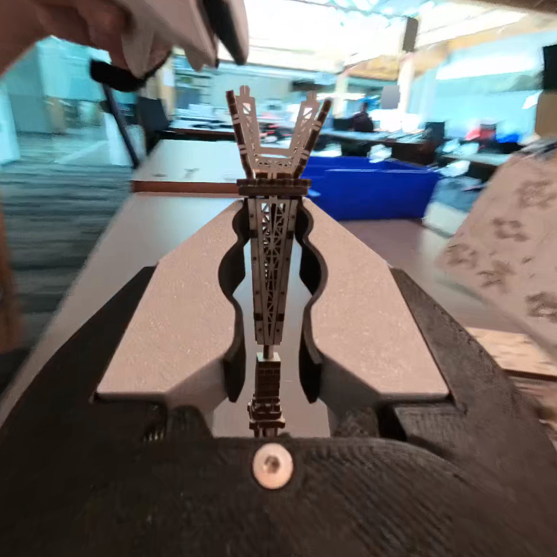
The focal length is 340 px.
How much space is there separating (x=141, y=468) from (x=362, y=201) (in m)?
0.656

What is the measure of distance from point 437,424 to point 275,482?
0.097 feet

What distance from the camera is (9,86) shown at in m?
4.198

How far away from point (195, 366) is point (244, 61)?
0.120 meters

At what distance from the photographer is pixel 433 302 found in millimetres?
85

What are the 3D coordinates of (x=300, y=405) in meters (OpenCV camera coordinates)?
(0.015, 0.086, 0.251)

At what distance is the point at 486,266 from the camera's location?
40.7 cm

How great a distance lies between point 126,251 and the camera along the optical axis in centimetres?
45.5

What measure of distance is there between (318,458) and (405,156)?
156.15 inches

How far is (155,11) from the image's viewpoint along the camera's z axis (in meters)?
0.113

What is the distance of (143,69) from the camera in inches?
6.10

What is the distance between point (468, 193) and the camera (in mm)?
4579

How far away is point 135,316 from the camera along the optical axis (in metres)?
0.080

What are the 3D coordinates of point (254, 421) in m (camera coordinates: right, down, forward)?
(-0.010, 0.057, 0.148)

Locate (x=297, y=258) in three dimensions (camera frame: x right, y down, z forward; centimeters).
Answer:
(2.6, -3.0, 47.4)

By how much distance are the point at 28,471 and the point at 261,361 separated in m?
0.092

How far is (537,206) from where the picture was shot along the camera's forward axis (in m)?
0.375
